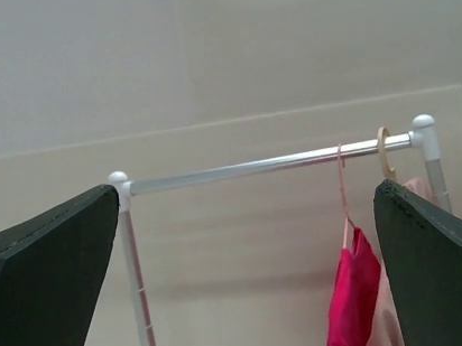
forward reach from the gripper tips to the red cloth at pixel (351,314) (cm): 8.7
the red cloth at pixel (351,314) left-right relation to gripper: right
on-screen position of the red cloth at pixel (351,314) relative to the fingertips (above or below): below
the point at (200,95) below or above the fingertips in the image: above
